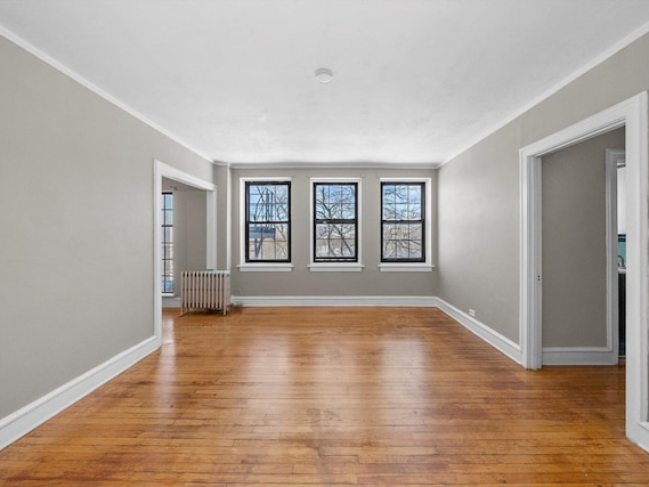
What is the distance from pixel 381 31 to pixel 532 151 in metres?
1.95

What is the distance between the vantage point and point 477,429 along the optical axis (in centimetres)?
213

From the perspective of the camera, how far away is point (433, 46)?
2.12 metres

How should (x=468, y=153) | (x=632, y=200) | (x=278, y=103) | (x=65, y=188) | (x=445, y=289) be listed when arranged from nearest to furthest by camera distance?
1. (x=632, y=200)
2. (x=65, y=188)
3. (x=278, y=103)
4. (x=468, y=153)
5. (x=445, y=289)

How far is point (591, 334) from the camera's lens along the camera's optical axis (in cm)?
314

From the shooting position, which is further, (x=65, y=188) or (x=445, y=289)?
(x=445, y=289)

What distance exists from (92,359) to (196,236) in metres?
3.36

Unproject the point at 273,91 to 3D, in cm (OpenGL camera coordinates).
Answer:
(-44, 132, -281)

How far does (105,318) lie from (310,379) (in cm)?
192

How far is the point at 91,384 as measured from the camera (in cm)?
274

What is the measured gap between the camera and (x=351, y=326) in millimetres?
4576

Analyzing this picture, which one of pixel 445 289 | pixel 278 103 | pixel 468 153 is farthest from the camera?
pixel 445 289

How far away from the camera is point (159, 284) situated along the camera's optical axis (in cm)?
377

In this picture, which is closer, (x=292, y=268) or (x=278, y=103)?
(x=278, y=103)

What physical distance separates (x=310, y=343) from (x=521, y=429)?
7.51ft

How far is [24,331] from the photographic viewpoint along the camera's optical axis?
2.17m

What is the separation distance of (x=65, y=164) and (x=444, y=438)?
3349 millimetres

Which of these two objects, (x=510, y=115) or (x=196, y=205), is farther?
(x=196, y=205)

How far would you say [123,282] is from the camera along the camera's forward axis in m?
3.20

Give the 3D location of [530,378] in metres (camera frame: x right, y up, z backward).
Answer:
(1.90, -1.23, -2.89)

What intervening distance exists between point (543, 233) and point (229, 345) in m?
3.63

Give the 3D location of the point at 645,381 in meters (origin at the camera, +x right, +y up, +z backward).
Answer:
(1.95, -0.84, -1.90)

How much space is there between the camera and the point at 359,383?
2805mm
